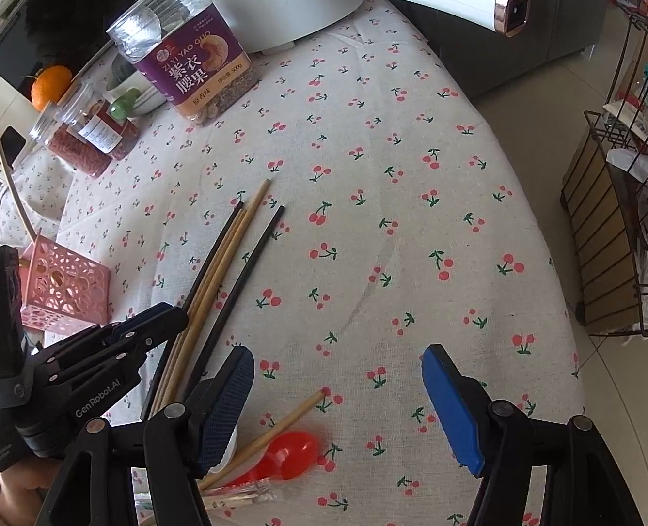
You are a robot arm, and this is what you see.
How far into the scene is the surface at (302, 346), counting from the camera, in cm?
The camera sees the surface at (302, 346) at a depth of 17.3 centimeters.
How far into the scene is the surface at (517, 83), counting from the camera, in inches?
In this image, the depth of the surface at (517, 83) is roughly 20.4 inches.
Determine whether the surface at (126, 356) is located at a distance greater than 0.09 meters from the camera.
yes
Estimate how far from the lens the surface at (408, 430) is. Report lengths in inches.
Seen from the camera, the surface at (408, 430) lies at a depth of 5.3 inches.
